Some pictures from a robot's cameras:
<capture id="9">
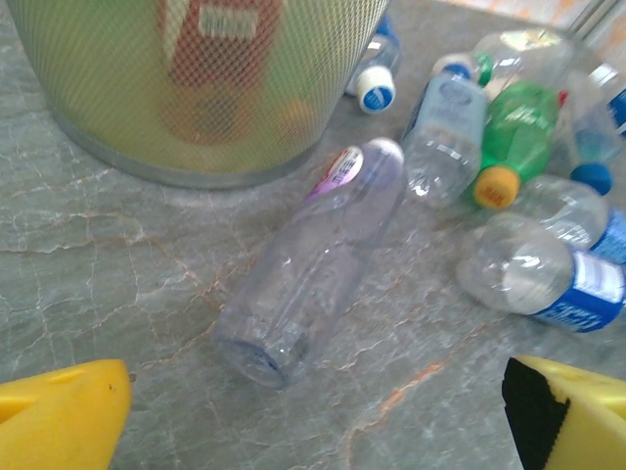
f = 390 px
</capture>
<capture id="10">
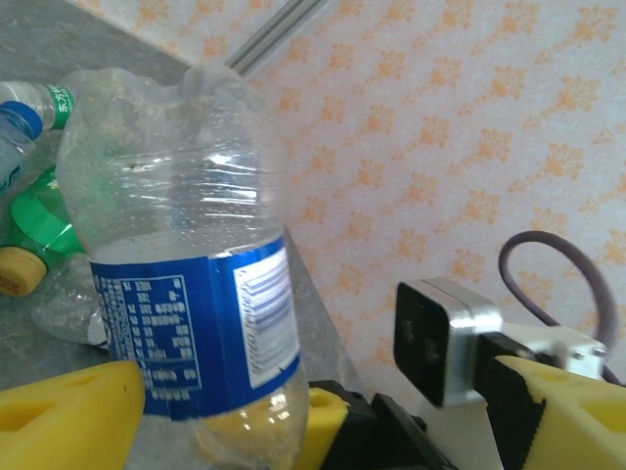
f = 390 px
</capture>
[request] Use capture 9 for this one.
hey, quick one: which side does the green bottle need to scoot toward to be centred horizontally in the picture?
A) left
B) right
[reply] A
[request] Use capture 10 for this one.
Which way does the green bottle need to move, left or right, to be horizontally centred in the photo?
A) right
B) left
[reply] A
